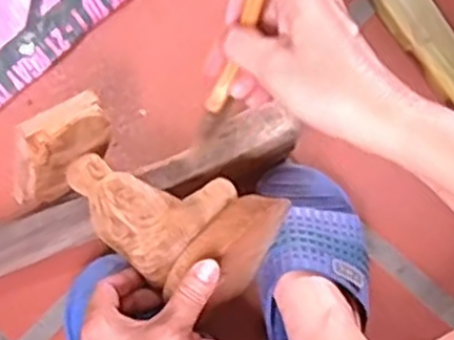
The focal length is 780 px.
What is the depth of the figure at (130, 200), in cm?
53.3
